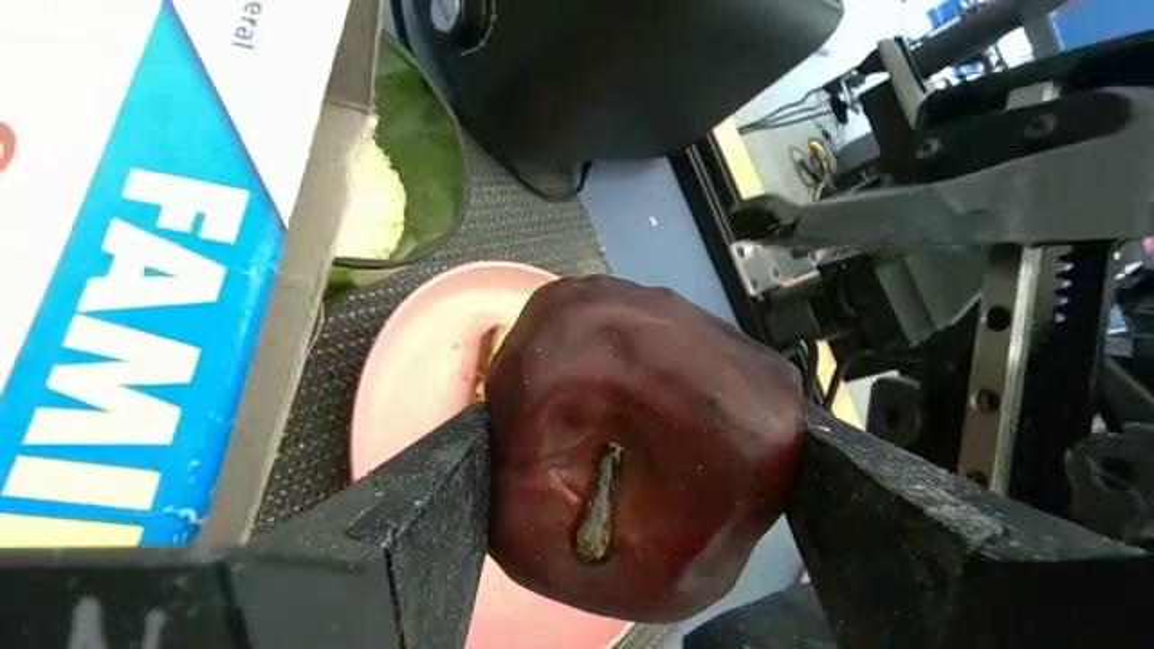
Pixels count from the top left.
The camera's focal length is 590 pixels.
Check whether the small red apple measures more than 2.3 cm from side to side.
[a] Yes
[b] No
[a] Yes
What's the camera's distance to the small red apple?
[a] 9 cm
[b] 5 cm
[a] 9 cm
